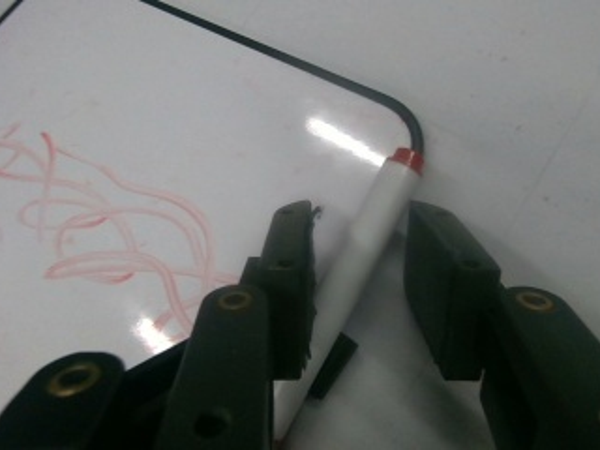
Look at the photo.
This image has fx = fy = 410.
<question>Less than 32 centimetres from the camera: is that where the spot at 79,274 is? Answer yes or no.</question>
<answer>yes</answer>
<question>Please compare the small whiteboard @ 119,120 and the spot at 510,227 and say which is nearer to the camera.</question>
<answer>spot at 510,227</answer>
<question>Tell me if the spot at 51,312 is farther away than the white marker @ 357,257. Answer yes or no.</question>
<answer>yes</answer>
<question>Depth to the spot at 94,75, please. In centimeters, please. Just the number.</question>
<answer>16.7</answer>
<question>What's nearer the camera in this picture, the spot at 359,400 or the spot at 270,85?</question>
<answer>spot at 359,400</answer>
